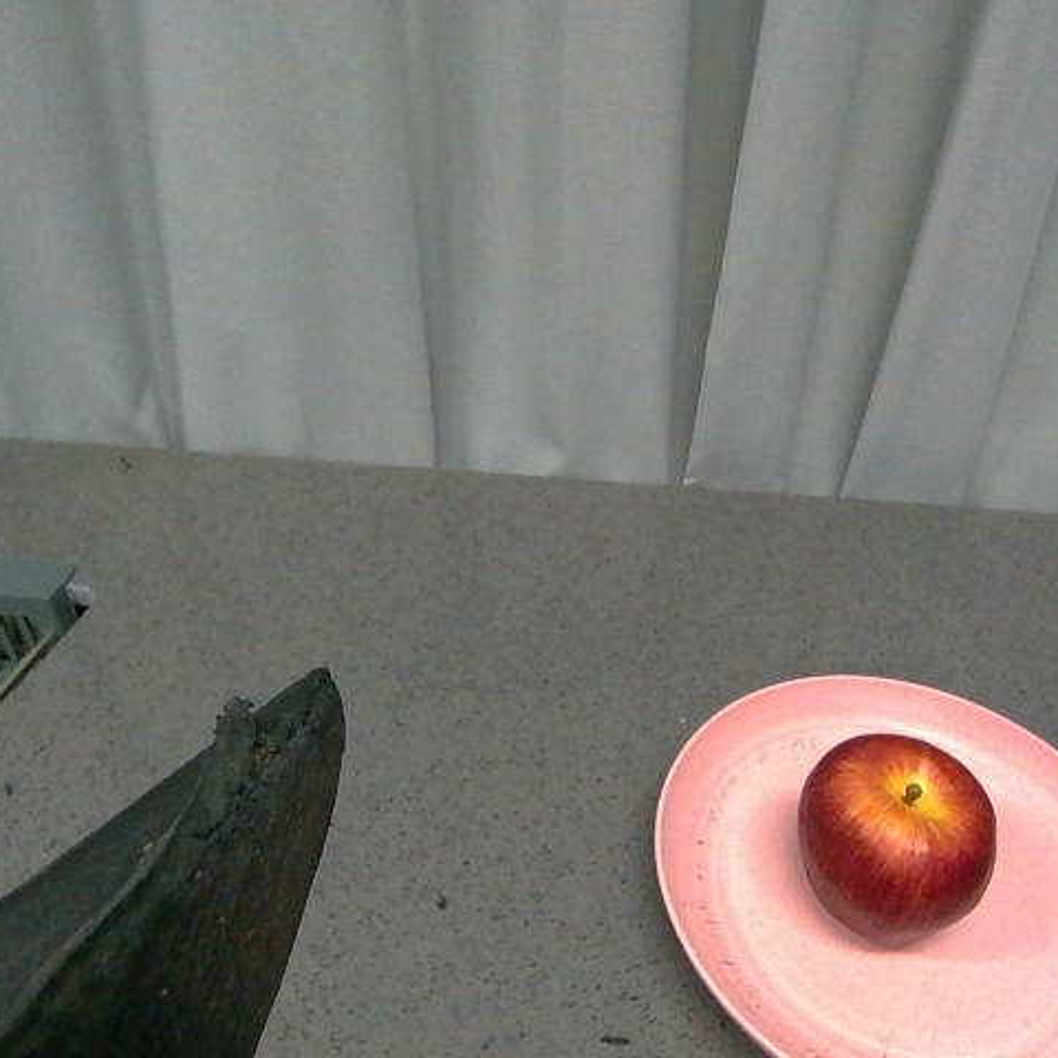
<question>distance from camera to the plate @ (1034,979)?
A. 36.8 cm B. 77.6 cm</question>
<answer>A. 36.8 cm</answer>
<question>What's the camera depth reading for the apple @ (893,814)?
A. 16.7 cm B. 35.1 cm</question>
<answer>B. 35.1 cm</answer>
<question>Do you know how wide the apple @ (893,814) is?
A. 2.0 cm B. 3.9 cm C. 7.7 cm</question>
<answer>C. 7.7 cm</answer>
